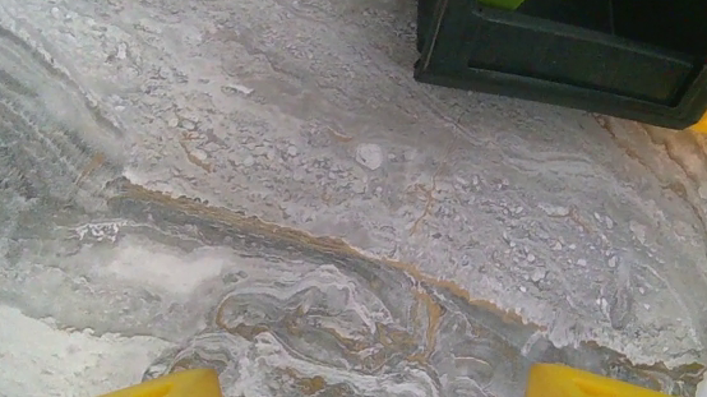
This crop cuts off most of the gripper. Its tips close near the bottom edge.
**How far must I push the gripper forward so the fingertips line up with the black bin seen at x=548, y=59? [millimeters]**
111 mm

**on the wrist cam picture how far up or down is the black bin seen at x=548, y=59 from where the fingers aim
[millimeters]**
up 43 mm

**How far laterally do the gripper fingers have to travel to be aligned with the black bin seen at x=548, y=59? [millimeters]**
right 62 mm

